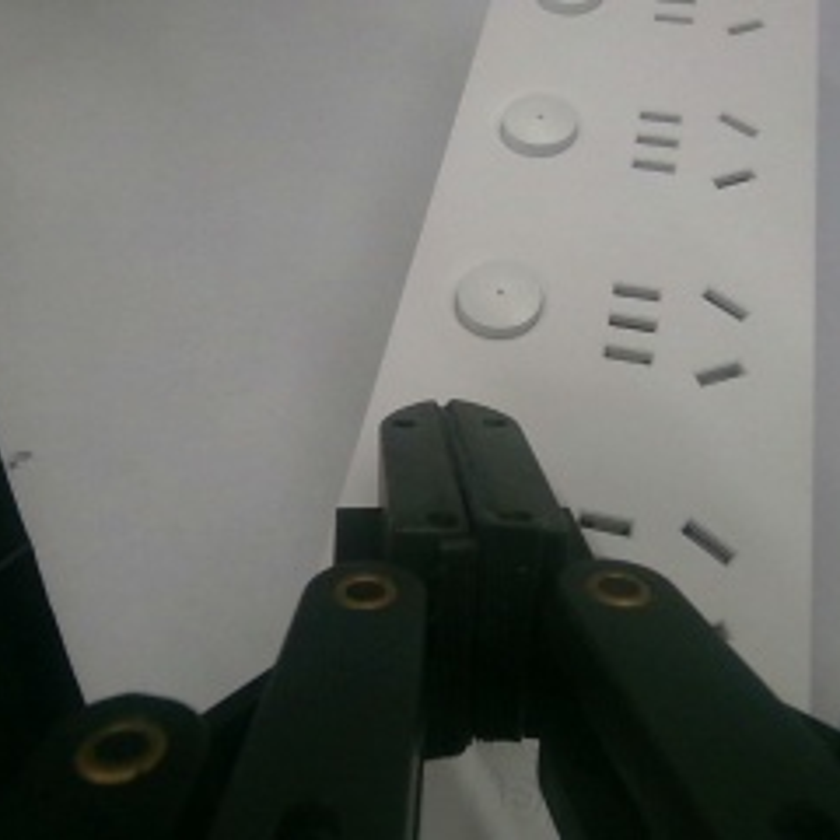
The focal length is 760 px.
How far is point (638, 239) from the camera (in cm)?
13.3
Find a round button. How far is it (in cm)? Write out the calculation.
Position in the image: (495, 295)
Opposite edges: (456, 301), (540, 301)
Apparent size = 540 - 456 = 84 px
Real size ≈ 1.4 cm
Distance = focal length * real size / apparent size = 760 * 1.4 / 84 = 12.7 cm
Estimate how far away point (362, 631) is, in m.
0.065
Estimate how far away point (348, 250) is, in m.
0.178
